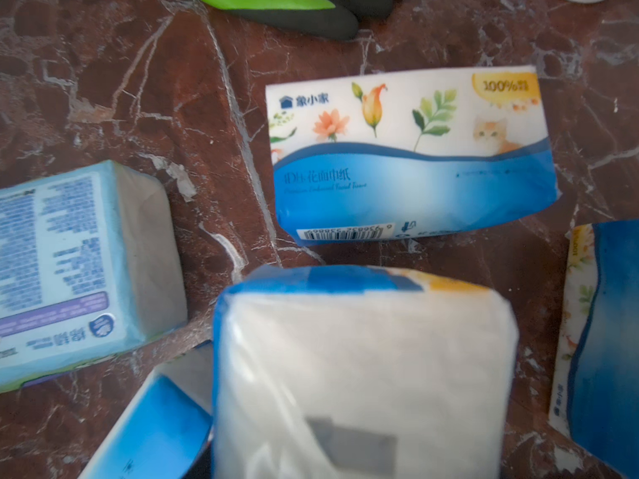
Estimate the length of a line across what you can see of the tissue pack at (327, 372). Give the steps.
Real span ≈ 6.2 cm
Endpoints: (213, 372), (513, 372)
Apparent span = 513 − 213 = 300 px
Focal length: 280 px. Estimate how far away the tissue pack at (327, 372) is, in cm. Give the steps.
Depth = focal length × real span ÷ apparent span = 280 × 6.2 ÷ 300 = 5.8 cm
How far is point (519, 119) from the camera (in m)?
0.132
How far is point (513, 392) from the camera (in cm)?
20.2
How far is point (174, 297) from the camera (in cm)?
18.9
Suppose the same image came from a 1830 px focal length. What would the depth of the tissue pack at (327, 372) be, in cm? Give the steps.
Depth = focal length × real span ÷ apparent span = 1830 × 6.2 ÷ 300 = 37.8 cm
